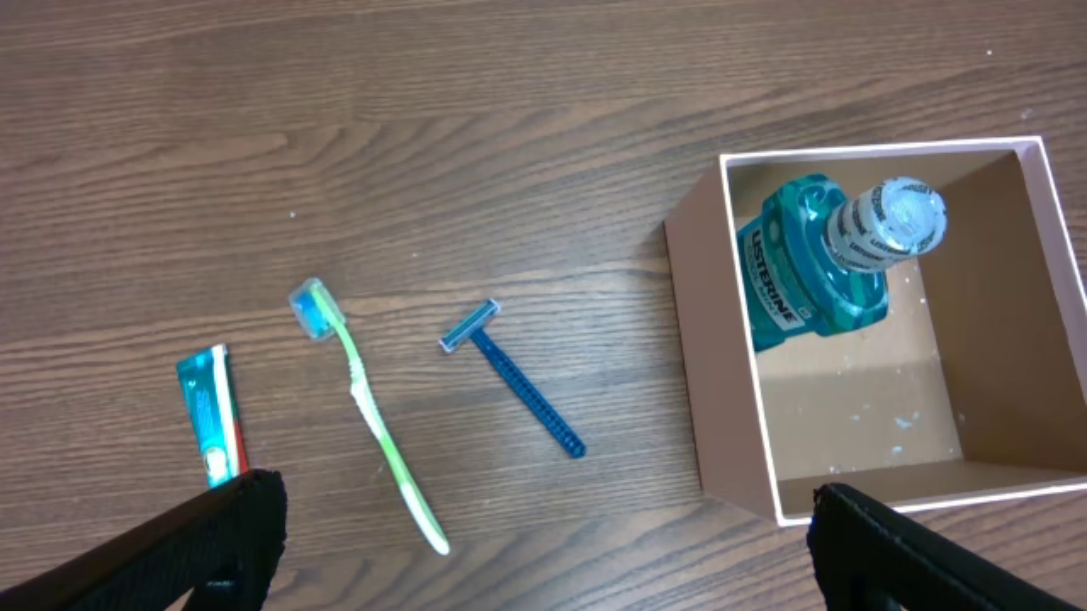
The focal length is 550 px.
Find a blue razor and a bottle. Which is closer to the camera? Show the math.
Blue razor: at (469, 330), depth ≈ 34.5 cm
Bottle: at (821, 245), depth ≈ 24.3 cm
Depths: 24.3 < 34.5
Closer: bottle
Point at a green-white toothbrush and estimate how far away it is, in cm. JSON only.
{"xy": [323, 321], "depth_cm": 34.7}
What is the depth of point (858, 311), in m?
0.244
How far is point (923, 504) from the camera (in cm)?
26.5
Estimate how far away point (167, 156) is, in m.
0.368
